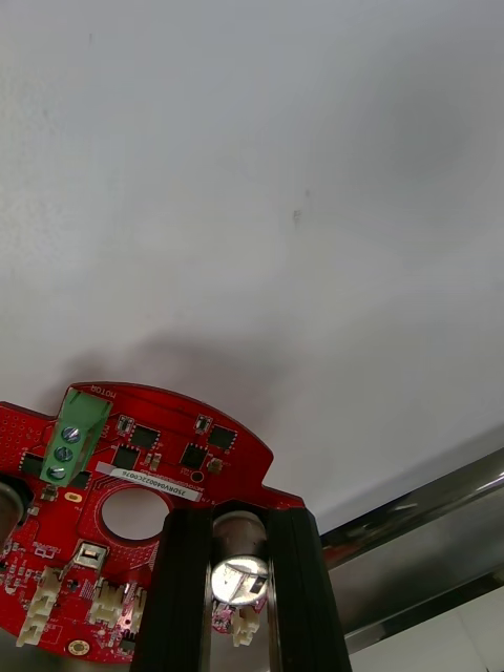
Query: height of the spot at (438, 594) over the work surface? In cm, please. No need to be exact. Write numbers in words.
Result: Three centimetres.
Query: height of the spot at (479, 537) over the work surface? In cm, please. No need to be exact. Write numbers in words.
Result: Two centimetres.
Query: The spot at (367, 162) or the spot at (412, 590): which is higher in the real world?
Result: The spot at (412, 590).
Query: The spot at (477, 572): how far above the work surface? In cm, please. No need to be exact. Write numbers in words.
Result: Three centimetres.
